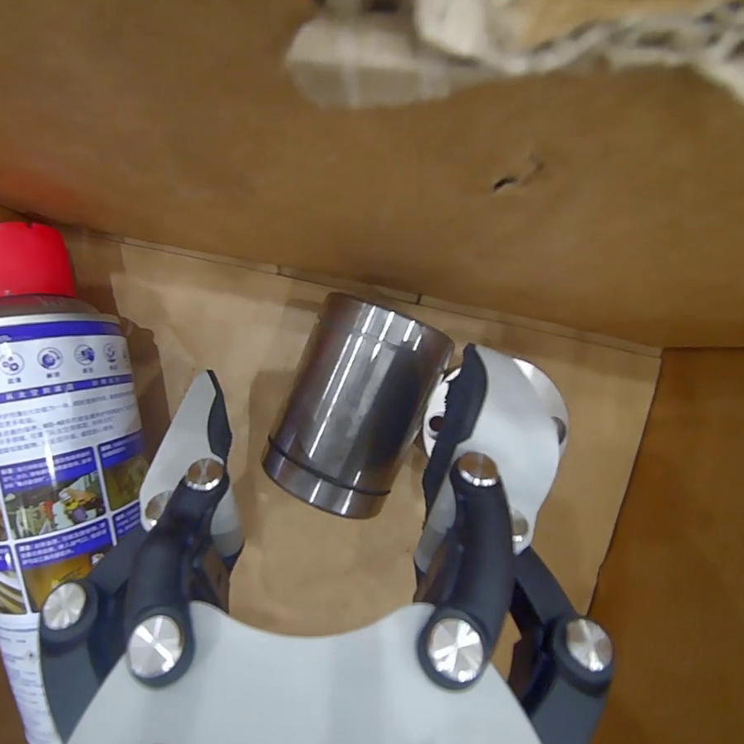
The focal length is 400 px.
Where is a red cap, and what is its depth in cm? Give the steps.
Position in the image: (10, 256)
Edges: (17, 222), (23, 294)
Span in the image = √((23 − 17)² + (294 − 222)²) = 72 px
Physical span ≈ 2.7 cm
Depth = focal length × physical span / span in the image = 400 × 2.7 / 72 = 15.0 cm
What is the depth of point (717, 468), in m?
0.131
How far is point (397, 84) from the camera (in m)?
0.038
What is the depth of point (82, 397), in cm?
13.7
